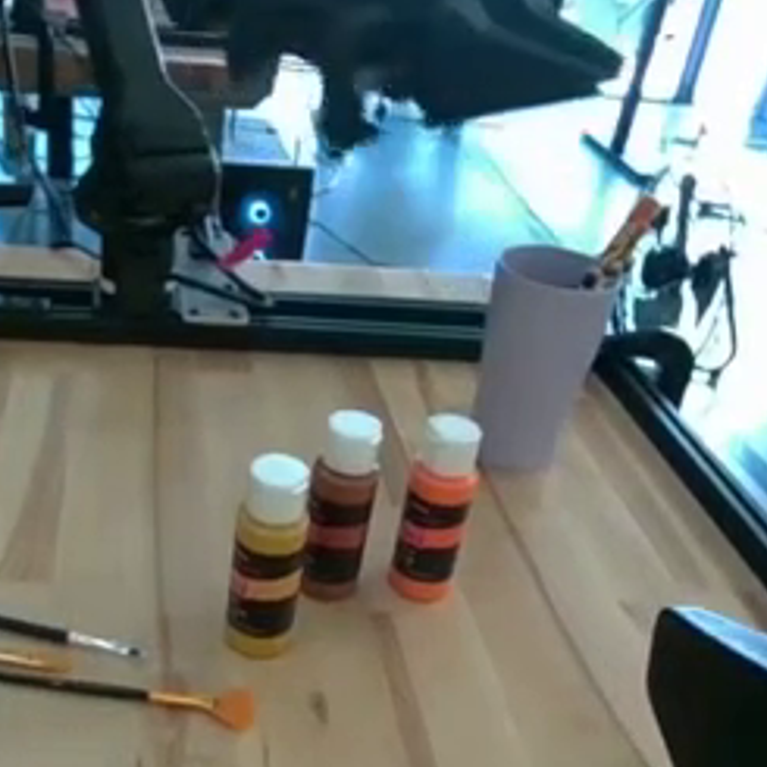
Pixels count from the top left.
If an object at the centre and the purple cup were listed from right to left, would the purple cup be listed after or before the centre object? Before
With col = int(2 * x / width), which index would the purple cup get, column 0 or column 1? Column 1
